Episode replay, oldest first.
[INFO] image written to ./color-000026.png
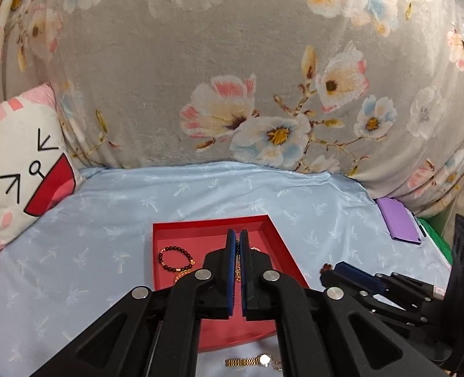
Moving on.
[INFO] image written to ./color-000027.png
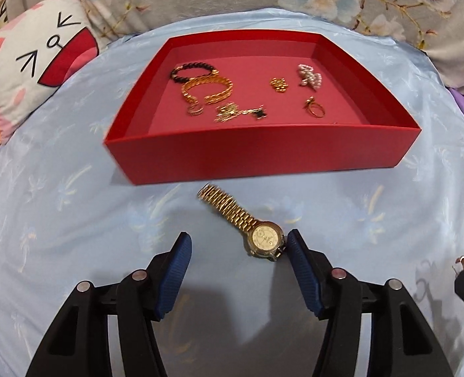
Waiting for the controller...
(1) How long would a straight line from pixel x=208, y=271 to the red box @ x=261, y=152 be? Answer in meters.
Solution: 0.08 m.
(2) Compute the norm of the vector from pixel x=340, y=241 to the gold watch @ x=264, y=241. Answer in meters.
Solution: 0.05 m.
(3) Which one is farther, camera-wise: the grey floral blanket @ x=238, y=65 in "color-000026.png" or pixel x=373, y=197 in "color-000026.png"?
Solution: Pixel x=373, y=197 in "color-000026.png".
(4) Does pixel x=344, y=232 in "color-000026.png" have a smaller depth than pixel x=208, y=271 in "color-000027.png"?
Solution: No.
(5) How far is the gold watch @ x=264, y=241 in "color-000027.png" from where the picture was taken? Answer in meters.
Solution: 0.12 m.
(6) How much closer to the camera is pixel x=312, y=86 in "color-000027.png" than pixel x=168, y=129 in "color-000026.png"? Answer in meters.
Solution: 0.27 m.
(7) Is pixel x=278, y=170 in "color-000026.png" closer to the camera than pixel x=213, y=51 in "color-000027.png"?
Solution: No.
